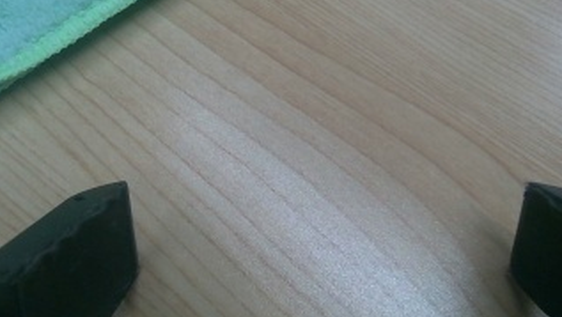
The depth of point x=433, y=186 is 104 millimetres.
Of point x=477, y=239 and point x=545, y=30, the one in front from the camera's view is point x=477, y=239.
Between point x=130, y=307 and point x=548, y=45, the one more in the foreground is point x=130, y=307.
